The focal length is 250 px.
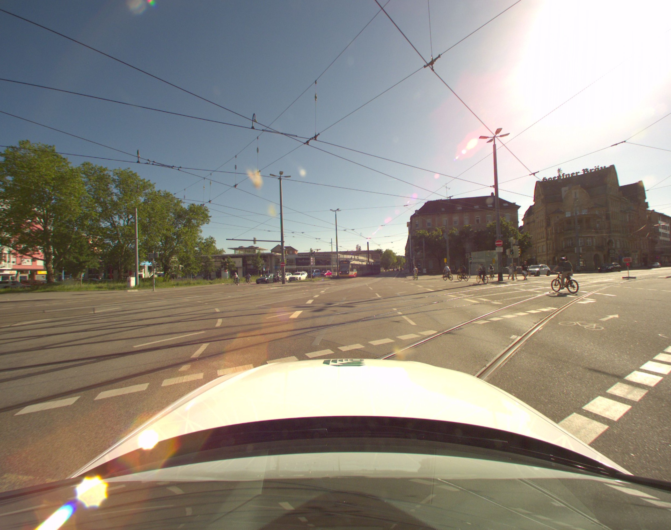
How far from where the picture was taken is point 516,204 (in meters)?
60.8

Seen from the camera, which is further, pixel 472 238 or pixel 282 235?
pixel 472 238

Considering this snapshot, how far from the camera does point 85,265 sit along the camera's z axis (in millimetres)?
29842

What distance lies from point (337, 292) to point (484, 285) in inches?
454

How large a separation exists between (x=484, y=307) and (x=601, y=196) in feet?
282

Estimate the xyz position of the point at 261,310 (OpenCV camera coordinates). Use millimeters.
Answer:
(-3039, 1785, 9653)

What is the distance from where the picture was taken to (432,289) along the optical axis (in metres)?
16.6

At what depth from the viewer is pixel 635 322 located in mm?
6210

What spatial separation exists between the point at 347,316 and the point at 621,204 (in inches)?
3962

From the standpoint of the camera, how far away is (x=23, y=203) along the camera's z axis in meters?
30.9

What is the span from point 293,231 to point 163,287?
1964cm

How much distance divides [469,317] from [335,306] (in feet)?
15.8

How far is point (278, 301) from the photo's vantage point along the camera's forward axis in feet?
42.2

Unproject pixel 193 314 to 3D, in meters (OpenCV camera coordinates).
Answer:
(-5.41, 1.87, 9.26)

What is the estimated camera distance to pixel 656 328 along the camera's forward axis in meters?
5.69

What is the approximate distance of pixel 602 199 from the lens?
213 feet

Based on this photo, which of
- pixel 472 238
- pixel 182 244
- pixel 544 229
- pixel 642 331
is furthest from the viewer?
pixel 544 229

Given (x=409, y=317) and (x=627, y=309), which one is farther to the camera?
(x=627, y=309)

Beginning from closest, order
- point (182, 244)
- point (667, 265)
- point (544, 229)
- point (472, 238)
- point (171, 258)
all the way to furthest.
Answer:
point (171, 258), point (182, 244), point (472, 238), point (544, 229), point (667, 265)

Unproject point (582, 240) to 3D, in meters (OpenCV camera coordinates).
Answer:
(54.05, -5.04, 56.02)

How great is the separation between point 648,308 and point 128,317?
58.0 ft

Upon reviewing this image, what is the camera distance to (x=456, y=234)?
55328mm

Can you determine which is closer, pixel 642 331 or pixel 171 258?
pixel 642 331
